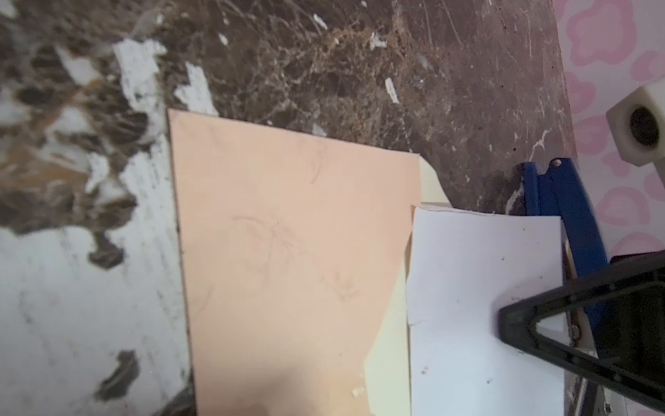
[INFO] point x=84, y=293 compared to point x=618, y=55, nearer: Point x=84, y=293
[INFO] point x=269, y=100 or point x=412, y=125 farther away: Point x=412, y=125
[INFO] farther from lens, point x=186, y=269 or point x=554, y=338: Point x=554, y=338
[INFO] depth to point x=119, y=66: 80 mm
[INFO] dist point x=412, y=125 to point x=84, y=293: 148 mm
